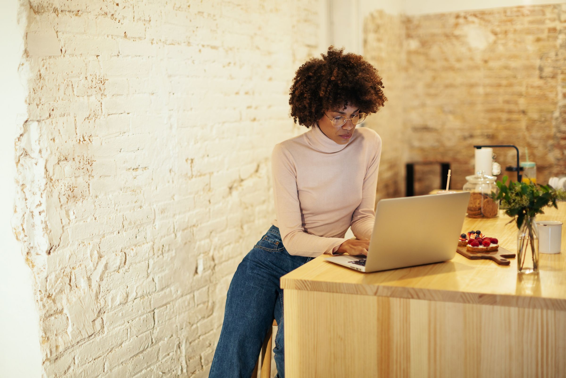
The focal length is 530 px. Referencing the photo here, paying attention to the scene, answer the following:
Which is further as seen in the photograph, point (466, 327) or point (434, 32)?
point (434, 32)

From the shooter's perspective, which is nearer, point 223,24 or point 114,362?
point 114,362

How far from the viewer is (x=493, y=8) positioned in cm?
516

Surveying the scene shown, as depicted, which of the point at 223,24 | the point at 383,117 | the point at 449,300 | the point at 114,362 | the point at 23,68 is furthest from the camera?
the point at 383,117

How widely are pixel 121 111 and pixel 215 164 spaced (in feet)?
2.22

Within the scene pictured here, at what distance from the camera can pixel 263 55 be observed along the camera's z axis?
3061mm

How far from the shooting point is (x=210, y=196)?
8.49ft

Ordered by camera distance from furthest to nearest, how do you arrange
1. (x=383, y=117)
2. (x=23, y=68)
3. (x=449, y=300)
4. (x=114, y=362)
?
(x=383, y=117) → (x=114, y=362) → (x=23, y=68) → (x=449, y=300)

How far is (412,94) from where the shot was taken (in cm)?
553

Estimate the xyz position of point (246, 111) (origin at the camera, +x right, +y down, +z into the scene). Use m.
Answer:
(-0.20, -0.43, 2.90)

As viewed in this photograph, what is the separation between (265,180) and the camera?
3.10m

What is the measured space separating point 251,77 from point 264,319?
4.94 feet

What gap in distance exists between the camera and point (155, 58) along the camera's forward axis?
223 centimetres

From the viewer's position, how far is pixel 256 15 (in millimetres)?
2977

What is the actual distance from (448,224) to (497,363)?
39 cm

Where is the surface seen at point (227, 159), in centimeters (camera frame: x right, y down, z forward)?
(-29, -15, 273)

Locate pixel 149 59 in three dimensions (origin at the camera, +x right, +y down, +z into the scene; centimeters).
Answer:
(-56, -54, 220)

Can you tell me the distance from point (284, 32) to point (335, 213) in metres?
1.54

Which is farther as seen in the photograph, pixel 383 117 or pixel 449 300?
pixel 383 117

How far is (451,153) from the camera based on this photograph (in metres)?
5.48

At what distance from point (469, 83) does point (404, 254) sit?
4269 millimetres

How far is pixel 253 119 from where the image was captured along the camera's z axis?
2977 mm

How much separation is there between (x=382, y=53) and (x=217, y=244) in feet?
9.48
